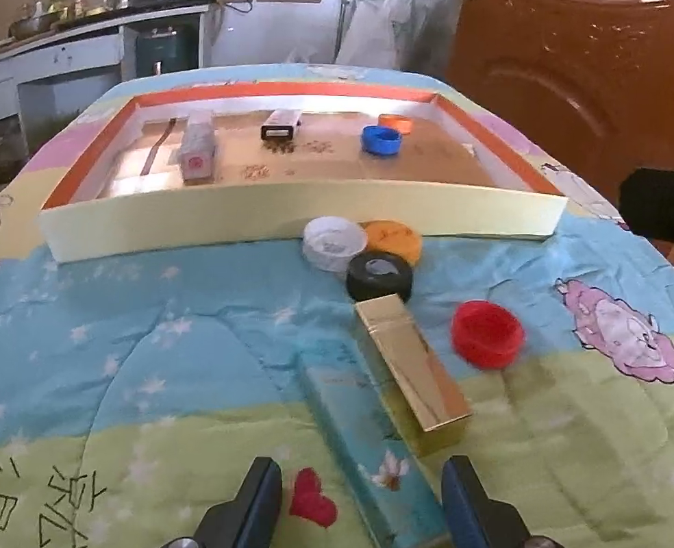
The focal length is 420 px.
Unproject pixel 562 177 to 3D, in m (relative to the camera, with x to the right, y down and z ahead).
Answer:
(0.212, -0.102, 0.360)

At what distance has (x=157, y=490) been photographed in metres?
0.110

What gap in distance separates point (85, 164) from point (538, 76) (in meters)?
0.832

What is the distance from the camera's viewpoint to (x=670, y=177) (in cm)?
7.8

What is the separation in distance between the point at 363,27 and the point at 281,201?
153.1 cm

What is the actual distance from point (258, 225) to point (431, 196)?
3.55 inches

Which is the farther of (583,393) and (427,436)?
(583,393)

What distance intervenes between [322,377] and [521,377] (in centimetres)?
8.2

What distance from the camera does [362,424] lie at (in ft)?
0.413

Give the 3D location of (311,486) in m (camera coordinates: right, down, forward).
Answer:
(-0.009, 0.064, 0.117)

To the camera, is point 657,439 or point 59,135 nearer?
point 657,439

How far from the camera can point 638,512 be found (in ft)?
0.353

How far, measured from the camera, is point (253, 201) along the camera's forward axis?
0.201 m

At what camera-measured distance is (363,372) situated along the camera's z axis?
5.75 inches

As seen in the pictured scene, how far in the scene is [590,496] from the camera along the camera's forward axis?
0.114 m

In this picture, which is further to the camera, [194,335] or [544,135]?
[544,135]

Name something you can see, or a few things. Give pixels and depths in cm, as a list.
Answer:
- long teal box [376, 455]: 11.6 cm

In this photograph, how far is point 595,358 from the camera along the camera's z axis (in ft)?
0.555
